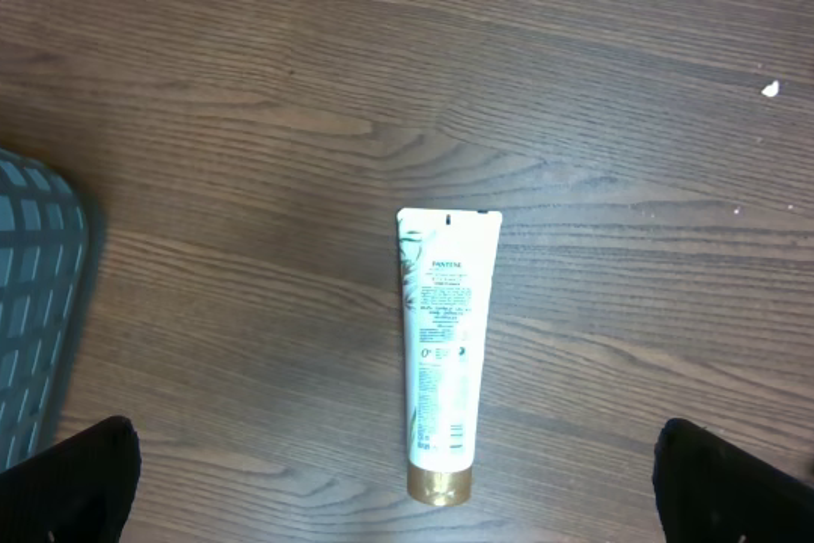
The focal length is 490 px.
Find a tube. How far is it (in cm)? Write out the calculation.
Location: (445, 239)
Edge pixels: (449, 210), (449, 504)
Apparent size = 504 - 210 = 294 px
Real size ≈ 21.7 cm
Depth = focal length * real size / apparent size = 490 * 21.7 / 294 = 36.2 cm
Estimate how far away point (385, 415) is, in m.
0.395
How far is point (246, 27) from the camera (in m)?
0.373
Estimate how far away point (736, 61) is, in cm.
35.1
